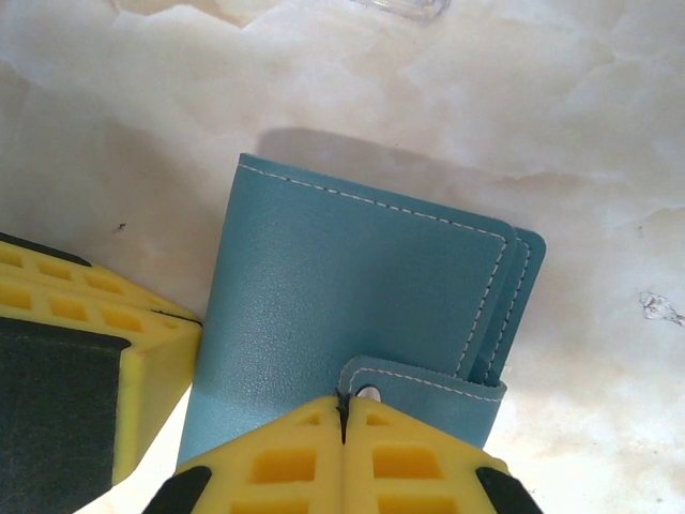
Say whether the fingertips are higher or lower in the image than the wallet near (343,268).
lower
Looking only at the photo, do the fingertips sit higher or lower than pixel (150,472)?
higher
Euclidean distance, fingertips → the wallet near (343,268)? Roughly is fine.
4 cm
